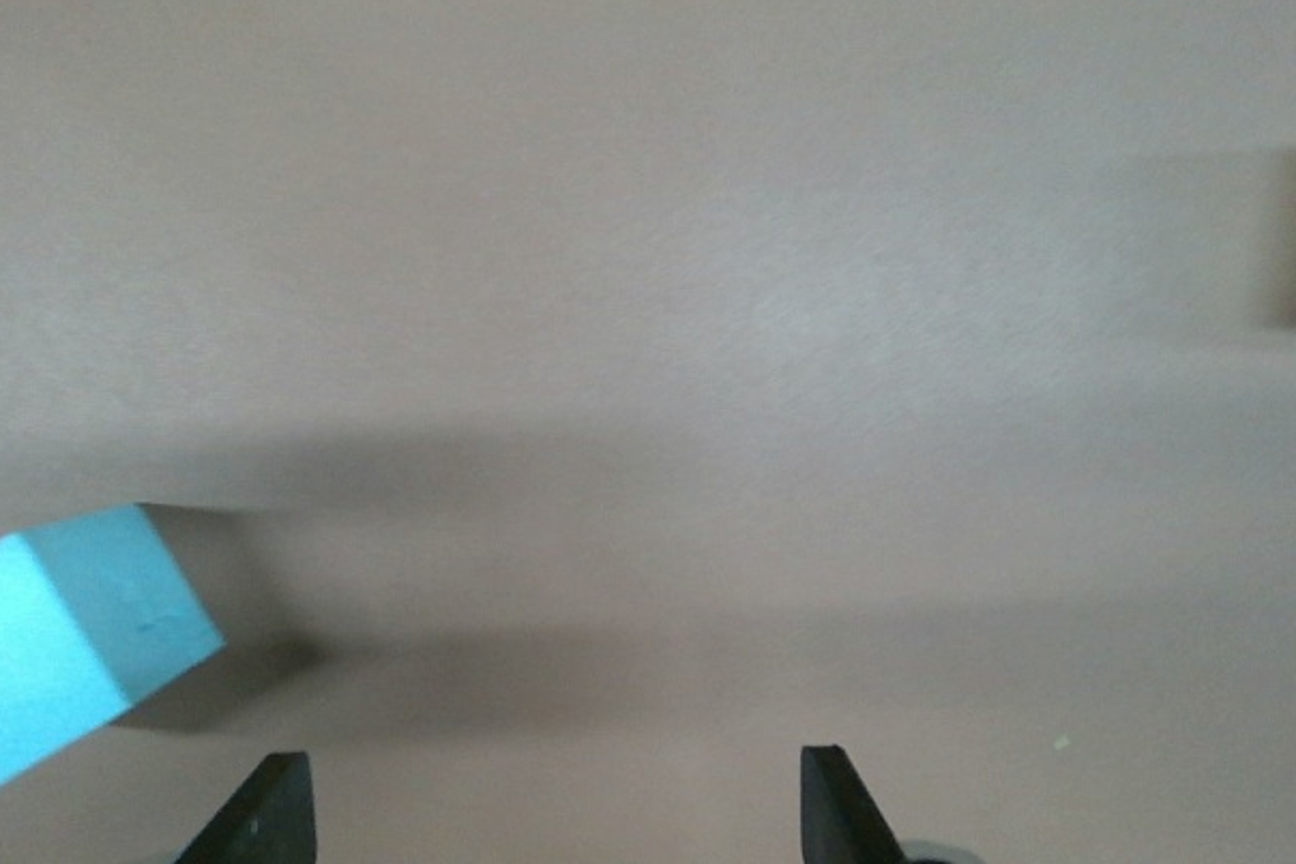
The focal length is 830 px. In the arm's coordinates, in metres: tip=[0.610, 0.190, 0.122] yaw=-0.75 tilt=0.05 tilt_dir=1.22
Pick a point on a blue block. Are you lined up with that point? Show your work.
Blue block: at (67, 618)
Spot straight below the gripper: (587, 603)
Gap right in the image ~ -0.144 m
Gap up in the image ~ 0.011 m
Image right, in the arm's axes = (cos(yaw), sin(yaw)) = (cos(-0.75), sin(-0.75)) = (0.732, -0.682)
Image up, in the arm's axes = (-sin(yaw), cos(yaw)) = (0.682, 0.732)
Move = gap right * image right + gap up * image up = -0.144 * (0.732, -0.682) + 0.011 * (0.682, 0.732) = (-0.098, 0.106) m
Goal = tip + move = (0.610, 0.190) + (-0.098, 0.106) = (0.512, 0.296) m
Distance to move = sqrt((-0.098)**2 + 0.106**2) = 0.144 m
Lined up (within 0.02 m)? 0.144 >= 0.02, so no
